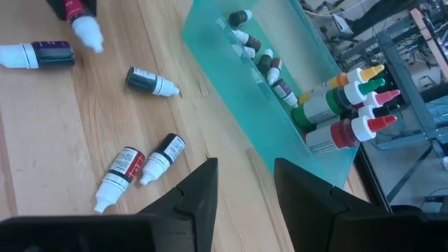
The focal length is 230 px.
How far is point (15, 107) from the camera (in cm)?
15.4
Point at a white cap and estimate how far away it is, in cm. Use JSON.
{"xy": [85, 25], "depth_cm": 17.1}
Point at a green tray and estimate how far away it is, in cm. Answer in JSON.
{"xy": [278, 25], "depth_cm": 37.0}
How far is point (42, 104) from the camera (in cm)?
16.4
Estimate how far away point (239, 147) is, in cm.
26.1
